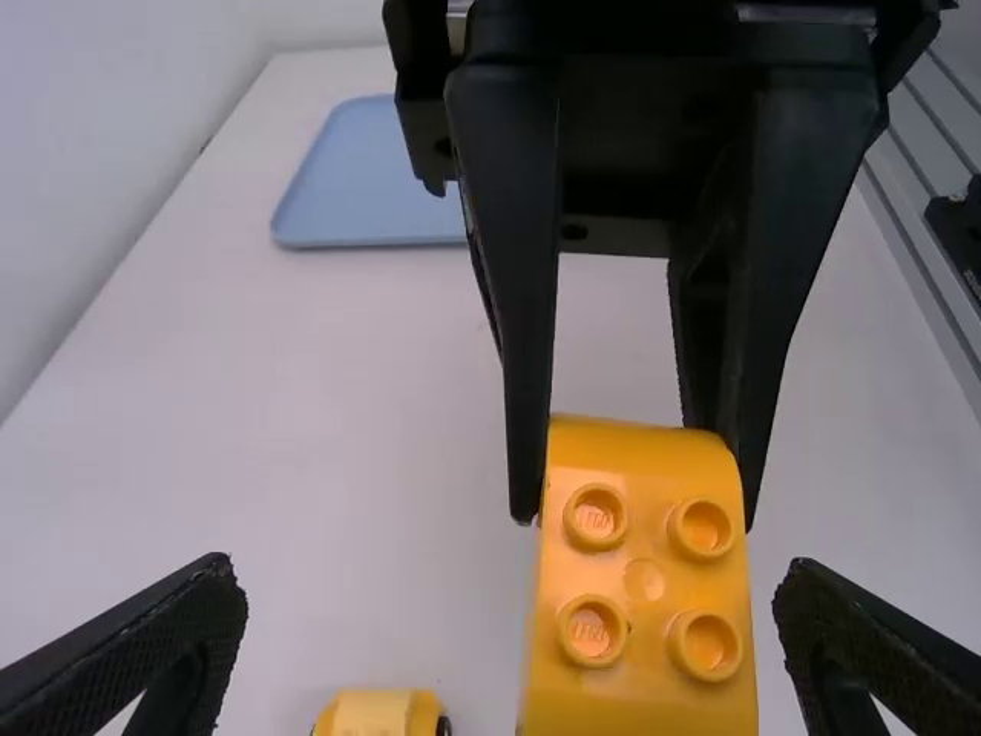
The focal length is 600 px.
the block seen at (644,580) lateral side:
right
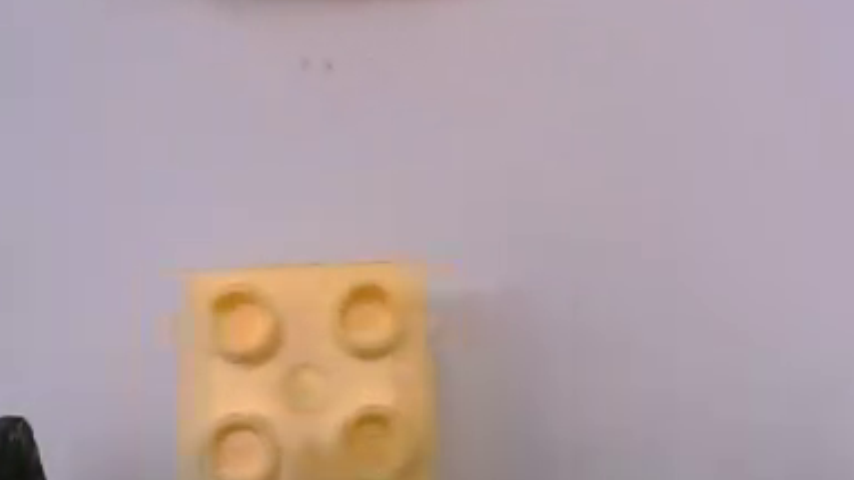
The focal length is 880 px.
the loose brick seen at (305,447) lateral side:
left
